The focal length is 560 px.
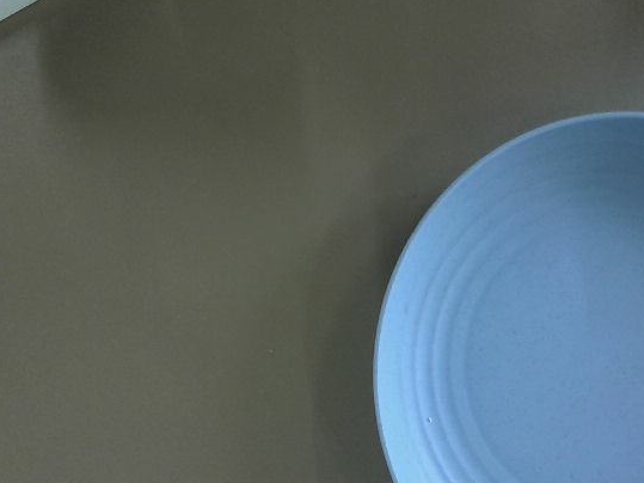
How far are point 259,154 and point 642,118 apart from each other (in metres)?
0.174

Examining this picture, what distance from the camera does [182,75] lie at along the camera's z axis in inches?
10.61

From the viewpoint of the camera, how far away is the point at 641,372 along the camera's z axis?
0.255 meters

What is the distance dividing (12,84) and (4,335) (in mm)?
119

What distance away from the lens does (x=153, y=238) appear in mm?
262

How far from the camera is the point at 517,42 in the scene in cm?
27.3

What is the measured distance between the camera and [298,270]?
26.2cm

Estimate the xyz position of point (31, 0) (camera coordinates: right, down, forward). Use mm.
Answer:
(-139, -116, 270)

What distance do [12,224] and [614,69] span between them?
29.9cm

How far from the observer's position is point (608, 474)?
251mm

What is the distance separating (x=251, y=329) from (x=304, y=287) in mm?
31

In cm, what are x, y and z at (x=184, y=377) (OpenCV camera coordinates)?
(-6.3, 6.2, 25.7)

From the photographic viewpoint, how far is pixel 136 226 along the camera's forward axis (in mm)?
263

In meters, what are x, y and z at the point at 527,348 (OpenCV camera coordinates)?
(0.096, 0.050, 0.256)

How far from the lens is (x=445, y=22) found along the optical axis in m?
0.273

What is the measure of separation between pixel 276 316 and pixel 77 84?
0.479 feet

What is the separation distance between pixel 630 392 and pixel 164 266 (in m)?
0.225

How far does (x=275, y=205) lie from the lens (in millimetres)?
264
